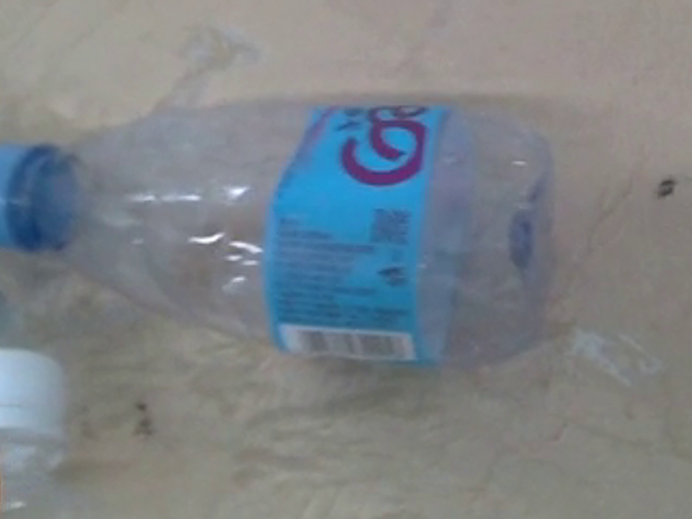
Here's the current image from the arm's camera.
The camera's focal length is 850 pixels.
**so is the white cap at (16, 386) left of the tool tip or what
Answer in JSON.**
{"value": true}

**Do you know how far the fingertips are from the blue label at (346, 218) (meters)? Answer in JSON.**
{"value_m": 0.107}

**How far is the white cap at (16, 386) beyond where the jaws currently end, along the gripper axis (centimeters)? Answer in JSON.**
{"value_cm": 8.3}

